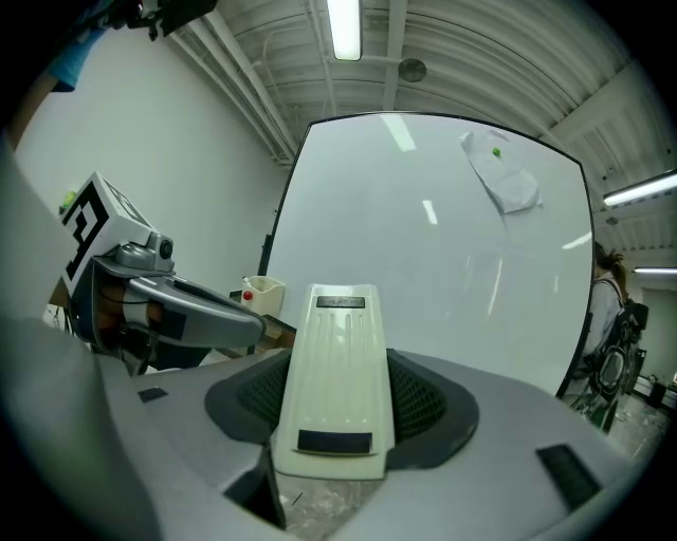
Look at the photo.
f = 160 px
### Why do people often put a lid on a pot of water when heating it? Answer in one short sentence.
A lid traps heat so the water boils faster.

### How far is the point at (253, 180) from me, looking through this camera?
2.00 metres

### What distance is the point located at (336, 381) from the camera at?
0.07 metres

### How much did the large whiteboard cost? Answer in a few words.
Can't tell from the photo.

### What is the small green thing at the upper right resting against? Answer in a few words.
A sheet of white paper.

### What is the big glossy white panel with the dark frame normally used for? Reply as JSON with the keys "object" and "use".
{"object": "whiteboard", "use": "writing and drawing with erasable markers"}

